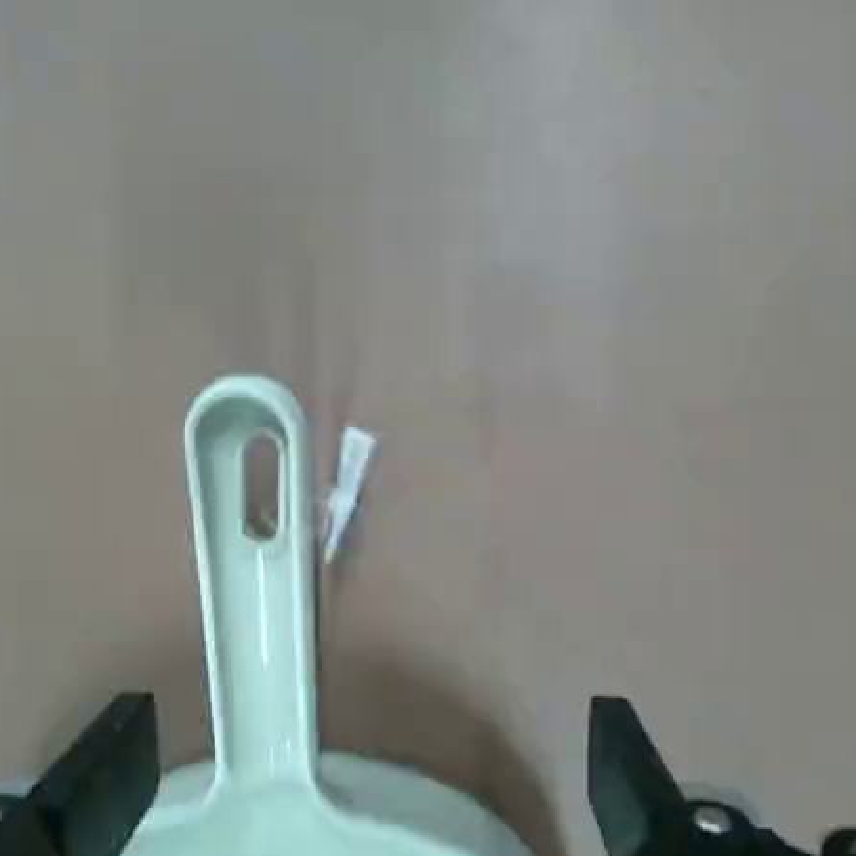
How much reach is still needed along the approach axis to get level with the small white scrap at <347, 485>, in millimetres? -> 131 millimetres
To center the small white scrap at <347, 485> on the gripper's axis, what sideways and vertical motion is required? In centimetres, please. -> left: 2.0 centimetres and up: 2.8 centimetres
